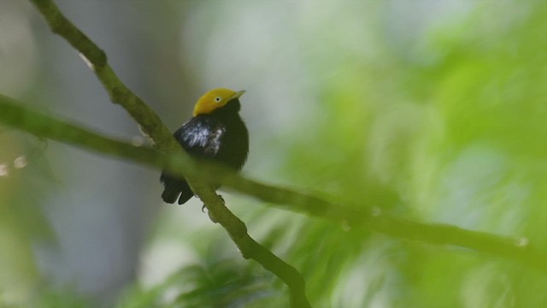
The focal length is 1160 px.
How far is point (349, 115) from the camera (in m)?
0.417
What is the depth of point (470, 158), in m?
0.388
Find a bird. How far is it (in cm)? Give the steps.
Location: (210, 139)
Edges: (170, 203), (240, 91)
Span in pixels = sqrt((240 - 170)^2 + (203 - 91)^2) = 132 px
Actual span ≈ 8.2 cm
Distance from the camera = focal length * actual span / span in pixels = 1160 * 8.2 / 132 = 72.1 cm
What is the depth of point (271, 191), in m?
0.404
